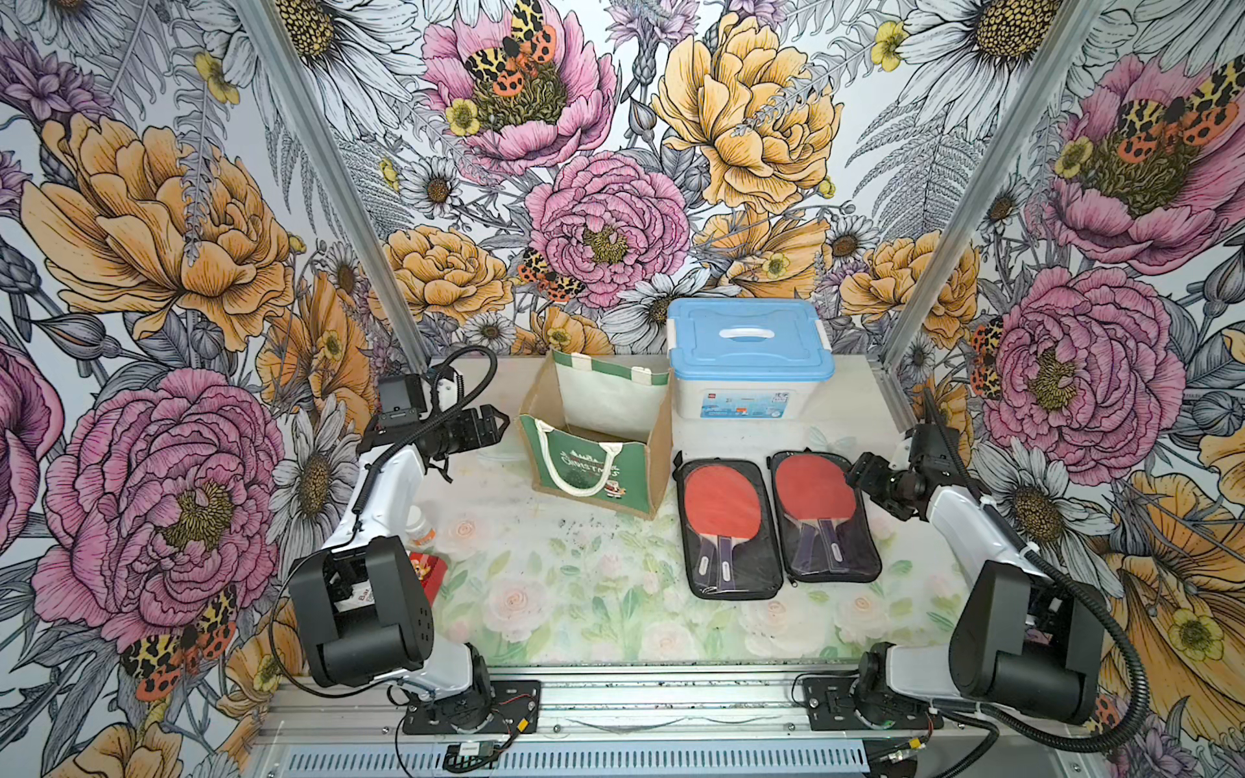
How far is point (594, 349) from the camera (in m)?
1.260
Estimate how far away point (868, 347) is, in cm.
127.6
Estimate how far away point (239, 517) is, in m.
0.704
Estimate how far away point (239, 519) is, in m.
0.702
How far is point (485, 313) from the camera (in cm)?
118.8
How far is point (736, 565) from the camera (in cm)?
87.5
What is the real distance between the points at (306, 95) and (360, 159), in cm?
11.9
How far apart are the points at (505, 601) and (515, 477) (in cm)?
25.3
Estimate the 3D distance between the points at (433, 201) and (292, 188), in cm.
23.4
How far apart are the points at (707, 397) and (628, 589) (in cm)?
41.6
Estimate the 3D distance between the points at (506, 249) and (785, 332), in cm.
62.0
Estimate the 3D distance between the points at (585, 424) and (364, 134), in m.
0.664
